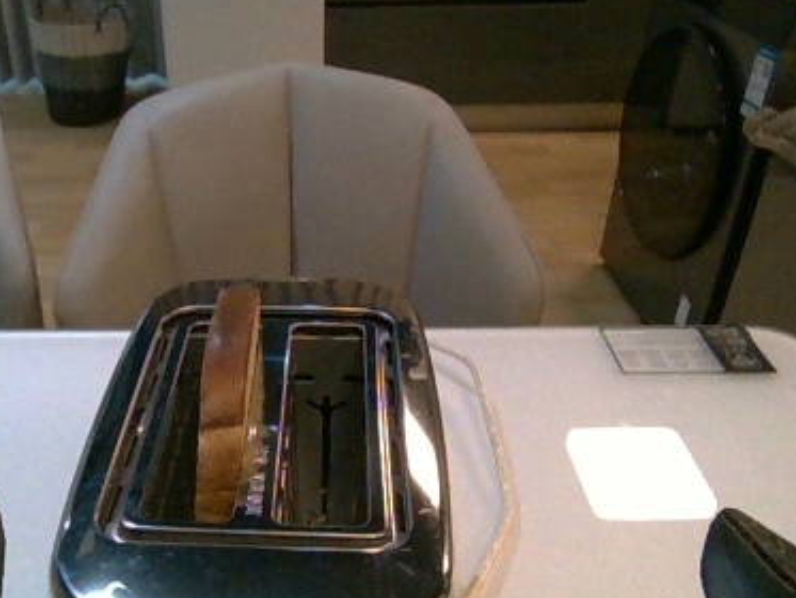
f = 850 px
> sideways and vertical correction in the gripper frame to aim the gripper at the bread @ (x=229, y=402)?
30 mm left; 126 mm down
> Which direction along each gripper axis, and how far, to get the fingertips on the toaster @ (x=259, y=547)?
17 mm left; 150 mm down; 155 mm forward
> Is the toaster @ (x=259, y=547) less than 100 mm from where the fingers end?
Nope
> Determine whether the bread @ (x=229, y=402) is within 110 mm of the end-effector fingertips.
Nope
